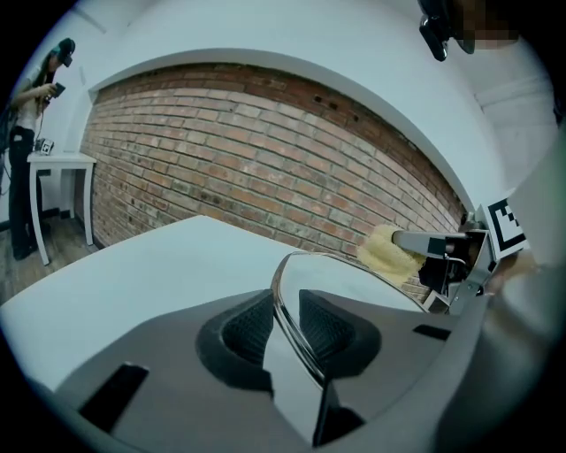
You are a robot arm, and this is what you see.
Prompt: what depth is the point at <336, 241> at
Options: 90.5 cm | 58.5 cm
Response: 58.5 cm

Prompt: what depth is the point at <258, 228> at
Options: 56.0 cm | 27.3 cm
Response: 56.0 cm

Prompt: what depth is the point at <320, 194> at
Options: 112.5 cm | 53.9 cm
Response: 53.9 cm

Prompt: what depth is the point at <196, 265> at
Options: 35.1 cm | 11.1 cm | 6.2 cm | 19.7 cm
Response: 19.7 cm

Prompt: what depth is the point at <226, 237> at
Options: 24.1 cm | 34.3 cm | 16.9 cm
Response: 34.3 cm

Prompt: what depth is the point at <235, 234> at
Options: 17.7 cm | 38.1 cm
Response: 38.1 cm

